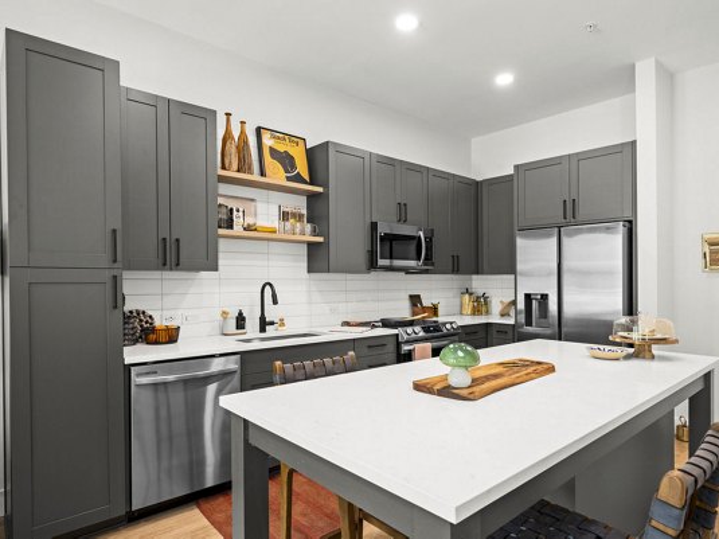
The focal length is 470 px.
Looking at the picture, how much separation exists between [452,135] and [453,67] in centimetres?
169

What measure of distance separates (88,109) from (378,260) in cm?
239

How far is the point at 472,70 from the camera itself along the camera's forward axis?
3.88 m

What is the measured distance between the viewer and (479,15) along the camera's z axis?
3072mm

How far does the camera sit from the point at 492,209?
16.9 ft

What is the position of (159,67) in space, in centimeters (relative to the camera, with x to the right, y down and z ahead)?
(-137, -138, 327)

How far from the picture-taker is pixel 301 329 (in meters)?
3.93

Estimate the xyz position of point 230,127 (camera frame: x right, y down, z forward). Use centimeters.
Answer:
(-92, -102, 342)

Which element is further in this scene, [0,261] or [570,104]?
[570,104]

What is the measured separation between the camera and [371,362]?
11.9ft

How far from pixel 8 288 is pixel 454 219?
3.86 meters

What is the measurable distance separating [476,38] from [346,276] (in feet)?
7.24

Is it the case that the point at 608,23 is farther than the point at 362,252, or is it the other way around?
the point at 362,252

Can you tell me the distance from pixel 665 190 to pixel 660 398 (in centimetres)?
288

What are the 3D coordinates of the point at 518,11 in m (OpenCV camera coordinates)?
(1.02, -1.65, 3.02)

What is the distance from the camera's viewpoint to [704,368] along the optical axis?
2.07 metres

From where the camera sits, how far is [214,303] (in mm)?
3473

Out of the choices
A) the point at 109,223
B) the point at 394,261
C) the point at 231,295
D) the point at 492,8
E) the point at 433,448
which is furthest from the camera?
the point at 394,261

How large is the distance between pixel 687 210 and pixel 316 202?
3.09 metres

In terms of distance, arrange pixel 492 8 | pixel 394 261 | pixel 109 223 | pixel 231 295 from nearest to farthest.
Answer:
pixel 109 223, pixel 492 8, pixel 231 295, pixel 394 261

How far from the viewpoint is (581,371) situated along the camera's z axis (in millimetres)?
1999

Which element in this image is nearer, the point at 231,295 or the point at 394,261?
the point at 231,295

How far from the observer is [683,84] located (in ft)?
12.9
